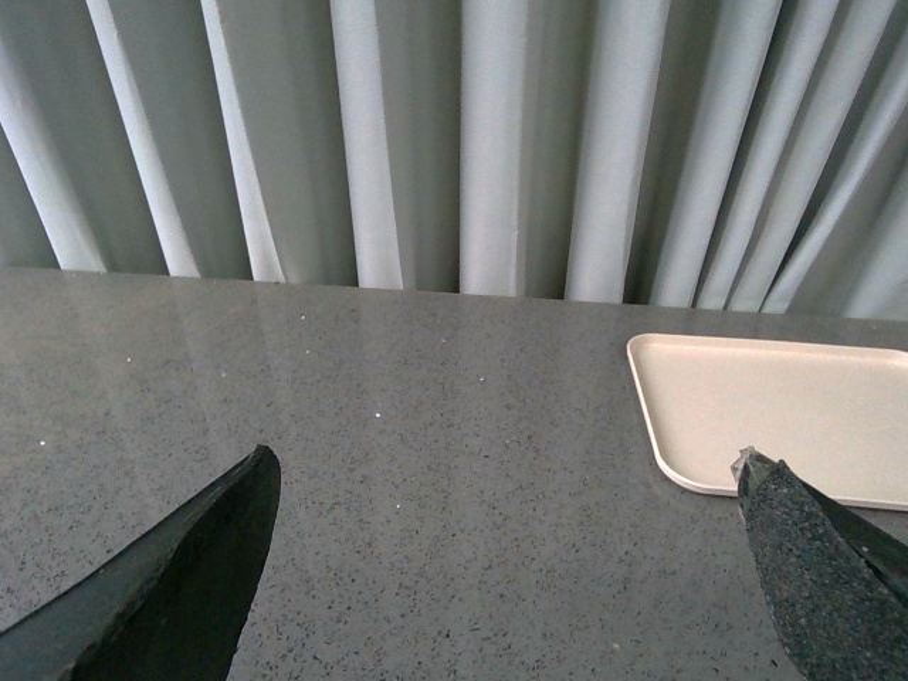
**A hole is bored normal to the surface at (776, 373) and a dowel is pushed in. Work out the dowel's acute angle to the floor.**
89°

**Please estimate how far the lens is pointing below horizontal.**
30°

